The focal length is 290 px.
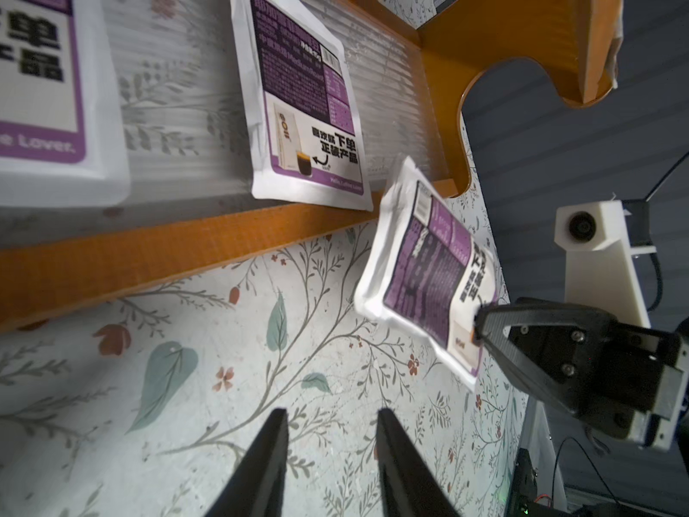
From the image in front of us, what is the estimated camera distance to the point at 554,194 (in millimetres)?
536

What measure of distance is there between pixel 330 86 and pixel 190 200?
0.380 ft

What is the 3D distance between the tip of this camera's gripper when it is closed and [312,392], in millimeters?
87

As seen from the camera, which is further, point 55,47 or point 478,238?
point 478,238

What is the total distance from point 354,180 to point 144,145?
0.390 ft

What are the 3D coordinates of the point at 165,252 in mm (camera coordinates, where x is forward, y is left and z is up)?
(104, 67, 2)

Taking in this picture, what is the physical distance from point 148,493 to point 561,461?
0.847 m

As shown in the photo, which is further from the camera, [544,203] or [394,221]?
[544,203]

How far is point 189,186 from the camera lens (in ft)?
0.451

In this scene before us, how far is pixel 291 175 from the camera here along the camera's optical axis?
0.491ft

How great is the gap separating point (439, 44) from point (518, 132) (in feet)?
0.964

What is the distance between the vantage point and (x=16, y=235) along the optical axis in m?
0.091

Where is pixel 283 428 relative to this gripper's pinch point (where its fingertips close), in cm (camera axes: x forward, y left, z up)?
(-0.9, 1.3, 0.3)

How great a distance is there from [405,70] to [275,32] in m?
0.221

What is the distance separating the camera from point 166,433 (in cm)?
11.5

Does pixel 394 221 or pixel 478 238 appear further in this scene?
pixel 478 238

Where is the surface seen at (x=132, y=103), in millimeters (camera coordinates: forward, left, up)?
(123, 94, 64)

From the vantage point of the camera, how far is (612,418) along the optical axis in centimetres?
17.9

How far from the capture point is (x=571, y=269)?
218 millimetres

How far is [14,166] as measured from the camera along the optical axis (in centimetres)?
6.7

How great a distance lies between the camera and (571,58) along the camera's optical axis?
11.23 inches

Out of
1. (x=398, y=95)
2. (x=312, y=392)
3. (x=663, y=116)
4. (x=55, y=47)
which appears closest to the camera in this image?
(x=55, y=47)

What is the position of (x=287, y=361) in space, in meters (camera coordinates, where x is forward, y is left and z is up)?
(0.166, 0.034, -0.056)

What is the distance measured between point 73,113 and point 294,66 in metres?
0.121

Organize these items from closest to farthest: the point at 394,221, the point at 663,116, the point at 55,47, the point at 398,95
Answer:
the point at 55,47
the point at 394,221
the point at 398,95
the point at 663,116

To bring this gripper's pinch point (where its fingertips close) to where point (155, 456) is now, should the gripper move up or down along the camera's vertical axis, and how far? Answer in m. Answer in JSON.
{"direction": "down", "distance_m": 0.024}

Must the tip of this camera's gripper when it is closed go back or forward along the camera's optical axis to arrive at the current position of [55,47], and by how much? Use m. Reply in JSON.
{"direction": "back", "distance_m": 0.021}
